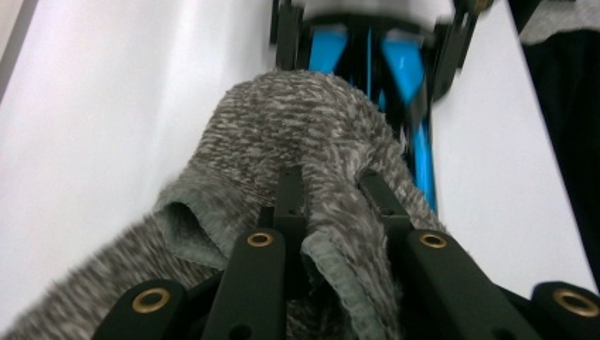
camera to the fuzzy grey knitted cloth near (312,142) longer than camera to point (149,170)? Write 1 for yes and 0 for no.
0
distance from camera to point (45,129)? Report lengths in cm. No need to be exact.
Somewhere near 16 cm.
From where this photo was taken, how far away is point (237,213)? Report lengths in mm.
Estimated at 94 mm.
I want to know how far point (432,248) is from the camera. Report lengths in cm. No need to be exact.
Roughly 7 cm from the viewpoint.
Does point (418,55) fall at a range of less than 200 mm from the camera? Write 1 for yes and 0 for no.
1
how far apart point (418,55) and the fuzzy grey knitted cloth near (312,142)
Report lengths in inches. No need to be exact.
roughly 3 in
